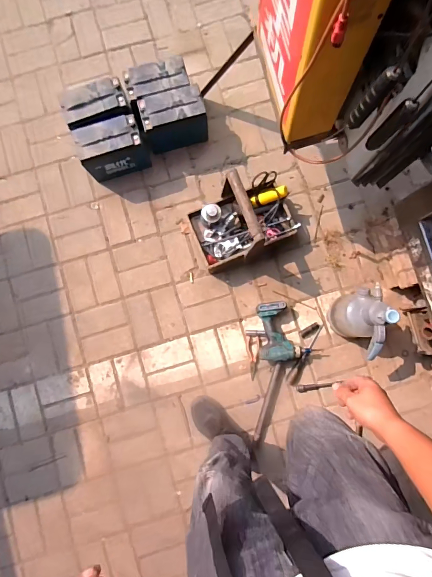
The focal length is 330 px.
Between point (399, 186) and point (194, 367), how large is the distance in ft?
3.321

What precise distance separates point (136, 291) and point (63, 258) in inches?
11.68

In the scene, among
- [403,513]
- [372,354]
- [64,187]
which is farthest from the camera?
[64,187]

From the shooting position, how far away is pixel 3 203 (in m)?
1.258

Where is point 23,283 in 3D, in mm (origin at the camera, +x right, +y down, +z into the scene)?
(-714, -19, 1229)

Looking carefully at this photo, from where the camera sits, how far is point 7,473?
1.159 m

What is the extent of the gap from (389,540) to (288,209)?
951 mm

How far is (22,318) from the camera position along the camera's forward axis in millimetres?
1227

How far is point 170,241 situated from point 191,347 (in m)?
0.402

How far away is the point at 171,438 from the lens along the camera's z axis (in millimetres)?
1196

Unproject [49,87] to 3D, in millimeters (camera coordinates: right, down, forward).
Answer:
(-651, -785, 1298)

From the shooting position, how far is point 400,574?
1.298 feet

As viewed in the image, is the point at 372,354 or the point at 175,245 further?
the point at 175,245

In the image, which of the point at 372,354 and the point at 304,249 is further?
the point at 304,249

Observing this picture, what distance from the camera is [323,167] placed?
4.150 ft

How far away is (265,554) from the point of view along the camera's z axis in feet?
1.586

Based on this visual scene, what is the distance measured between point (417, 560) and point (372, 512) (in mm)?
63

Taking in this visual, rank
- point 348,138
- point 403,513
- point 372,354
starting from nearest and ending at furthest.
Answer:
point 403,513, point 348,138, point 372,354

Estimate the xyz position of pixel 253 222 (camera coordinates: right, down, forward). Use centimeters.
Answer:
(11.1, -19.6, 98.3)

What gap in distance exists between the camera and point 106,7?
1.336 metres

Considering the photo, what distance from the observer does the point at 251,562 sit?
47.9 cm

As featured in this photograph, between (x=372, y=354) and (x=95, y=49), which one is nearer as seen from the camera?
(x=372, y=354)

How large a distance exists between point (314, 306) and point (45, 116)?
4.143 ft
